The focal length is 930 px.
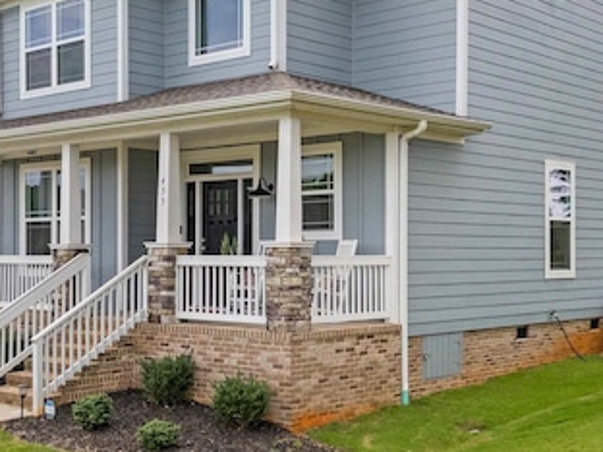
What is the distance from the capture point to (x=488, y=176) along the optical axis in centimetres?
1336

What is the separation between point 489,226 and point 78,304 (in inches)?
231

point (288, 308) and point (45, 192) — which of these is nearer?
point (288, 308)

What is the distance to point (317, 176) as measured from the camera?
503 inches

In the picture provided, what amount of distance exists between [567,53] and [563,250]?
123 inches

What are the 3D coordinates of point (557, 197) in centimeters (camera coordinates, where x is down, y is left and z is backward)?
(-44, -395, -1482)

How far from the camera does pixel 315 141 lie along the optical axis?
41.8 feet

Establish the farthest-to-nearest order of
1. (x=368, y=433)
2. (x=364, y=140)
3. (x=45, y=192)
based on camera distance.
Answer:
(x=45, y=192)
(x=364, y=140)
(x=368, y=433)

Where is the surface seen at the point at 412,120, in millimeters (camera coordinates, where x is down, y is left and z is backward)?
(-1300, -1357, -11576)

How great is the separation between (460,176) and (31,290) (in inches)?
236

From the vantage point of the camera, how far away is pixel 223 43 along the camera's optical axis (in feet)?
44.0

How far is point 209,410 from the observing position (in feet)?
34.9

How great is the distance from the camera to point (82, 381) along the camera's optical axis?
36.5 ft

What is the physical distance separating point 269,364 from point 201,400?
113 cm

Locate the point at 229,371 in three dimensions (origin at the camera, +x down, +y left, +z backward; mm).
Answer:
(1684, 841, -10698)

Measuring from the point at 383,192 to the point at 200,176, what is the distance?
327cm

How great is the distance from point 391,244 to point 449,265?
1.24 meters

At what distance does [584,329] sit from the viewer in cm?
1542

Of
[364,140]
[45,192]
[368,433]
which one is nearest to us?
[368,433]

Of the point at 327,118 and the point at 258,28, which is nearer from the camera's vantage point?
the point at 327,118

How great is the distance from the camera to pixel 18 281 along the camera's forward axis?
13877 millimetres

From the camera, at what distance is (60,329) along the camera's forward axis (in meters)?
11.4
